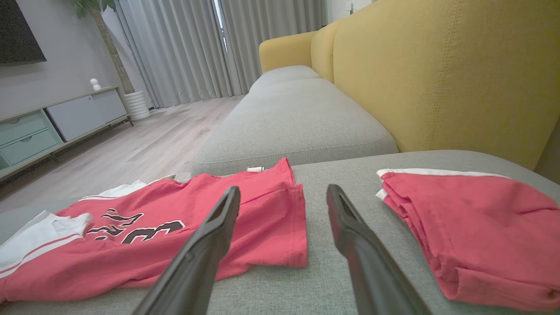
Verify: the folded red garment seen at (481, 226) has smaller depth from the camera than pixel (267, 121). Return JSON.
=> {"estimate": true}
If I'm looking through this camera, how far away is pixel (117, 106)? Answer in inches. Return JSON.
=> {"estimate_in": 97.4}
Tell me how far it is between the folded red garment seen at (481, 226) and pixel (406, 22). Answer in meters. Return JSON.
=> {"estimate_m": 0.524}
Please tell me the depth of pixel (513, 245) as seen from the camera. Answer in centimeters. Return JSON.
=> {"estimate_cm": 15.0}
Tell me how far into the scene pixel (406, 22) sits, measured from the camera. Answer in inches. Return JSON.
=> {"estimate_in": 19.0}
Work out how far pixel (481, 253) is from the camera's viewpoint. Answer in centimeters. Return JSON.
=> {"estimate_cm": 15.1}
